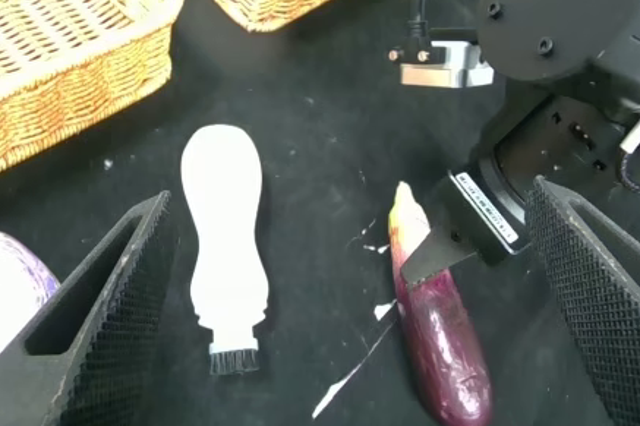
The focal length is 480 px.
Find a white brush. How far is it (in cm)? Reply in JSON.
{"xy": [223, 177], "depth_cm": 28.8}
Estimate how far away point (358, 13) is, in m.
0.416
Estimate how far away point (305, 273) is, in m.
0.302
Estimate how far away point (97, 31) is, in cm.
32.1
